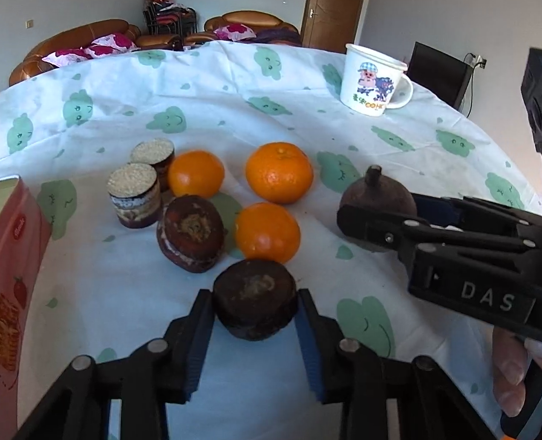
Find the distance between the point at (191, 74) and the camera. 0.304 m.
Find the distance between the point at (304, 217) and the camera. 0.180 m.
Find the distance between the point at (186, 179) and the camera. 0.157 m.
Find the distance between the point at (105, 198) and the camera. 0.163 m.
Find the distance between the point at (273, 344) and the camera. 0.116 m.
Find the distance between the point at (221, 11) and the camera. 3.063 m.
